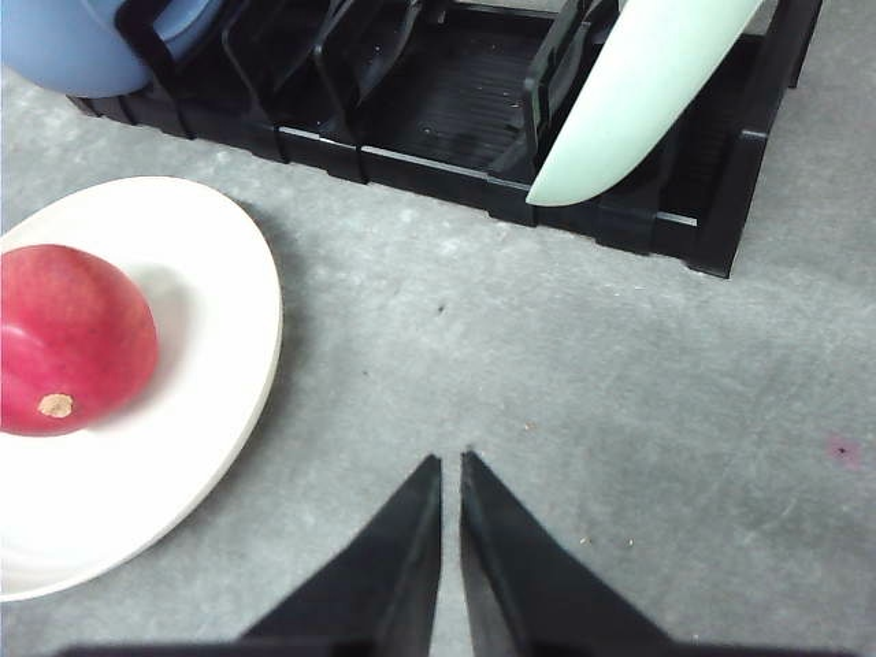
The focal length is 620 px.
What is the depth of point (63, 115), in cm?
39.9
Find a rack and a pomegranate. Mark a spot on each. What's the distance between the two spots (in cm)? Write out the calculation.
Rack: at (440, 99), depth ≈ 31.7 cm
Pomegranate: at (77, 338), depth ≈ 23.7 cm
Gap in the image plane ≈ 18.3 cm
Depth gap = 31.7 - 23.7 = 8.0 cm
Straight-line distance = √(gap in the image plane² + depth gap²) = √(18.3² + 8.0²) = 20.0 cm
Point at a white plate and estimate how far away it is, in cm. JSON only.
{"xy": [664, 48], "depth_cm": 13.8}
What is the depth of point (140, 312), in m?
0.27
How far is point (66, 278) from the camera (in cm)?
24.2
